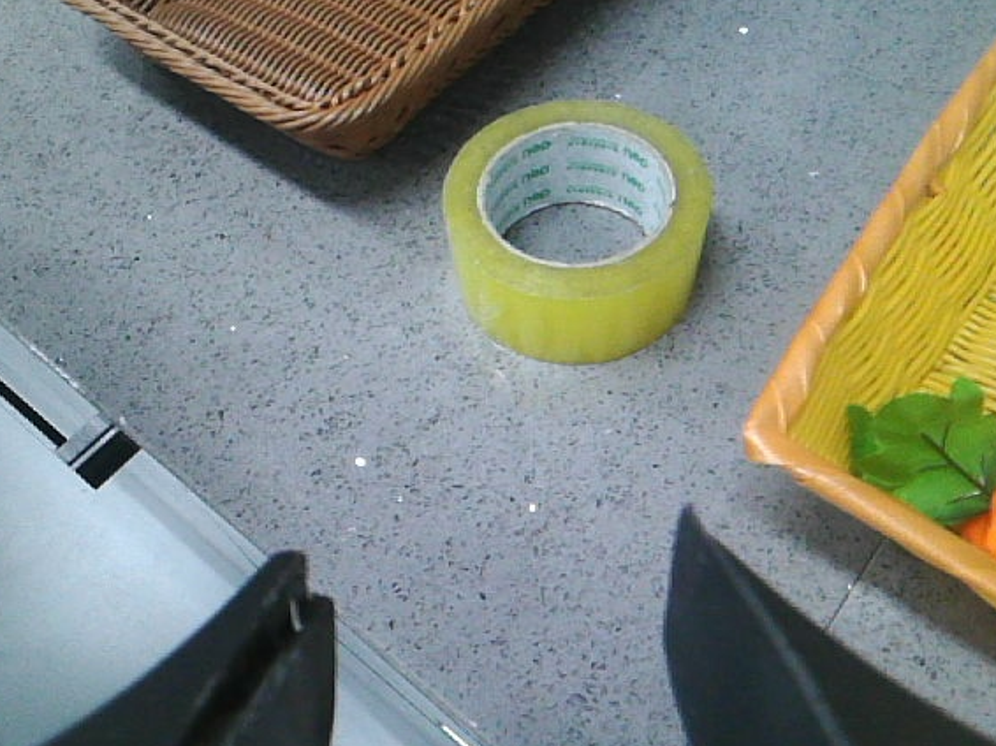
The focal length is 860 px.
Panning which way, left or right, would carry the yellow basket at (933, 301) out of view before it ever reaches the centre?
left
Knock the tape into the green leaf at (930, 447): which way does the green leaf go on camera, left or right?
right
If the wrist camera were aimed at the tape, which way should it pan to aim at the green leaf, right or left?
right
